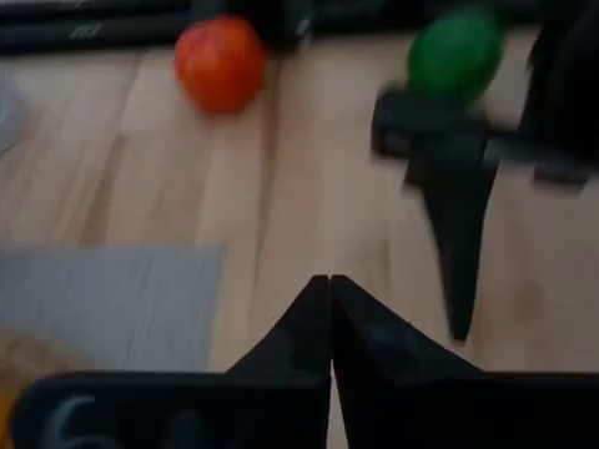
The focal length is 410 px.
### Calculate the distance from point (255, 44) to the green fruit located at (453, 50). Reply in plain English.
distance from point (255, 44) to the green fruit located at (453, 50) is roughly 16.3 cm

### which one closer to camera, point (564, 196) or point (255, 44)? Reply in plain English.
Of point (255, 44) and point (564, 196), the one nearer the lens is point (564, 196).

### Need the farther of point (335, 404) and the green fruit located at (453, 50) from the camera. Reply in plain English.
Of point (335, 404) and the green fruit located at (453, 50), the camera is farther from the green fruit located at (453, 50).

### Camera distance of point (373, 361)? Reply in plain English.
The camera is separated from point (373, 361) by 6.7 cm.

